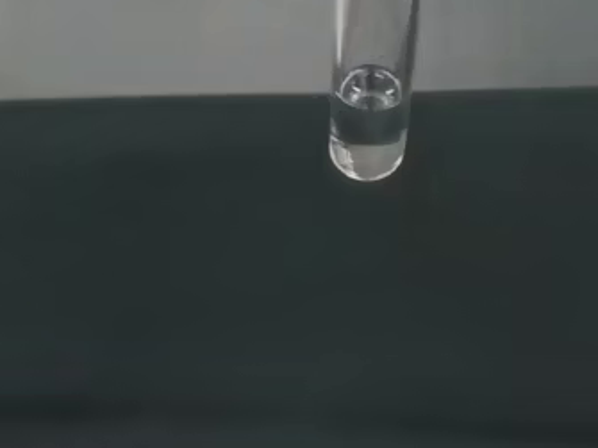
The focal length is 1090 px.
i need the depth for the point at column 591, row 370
593 millimetres or so.
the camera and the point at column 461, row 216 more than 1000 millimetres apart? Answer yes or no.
No
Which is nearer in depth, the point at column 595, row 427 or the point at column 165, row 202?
The point at column 595, row 427, by the look of it.
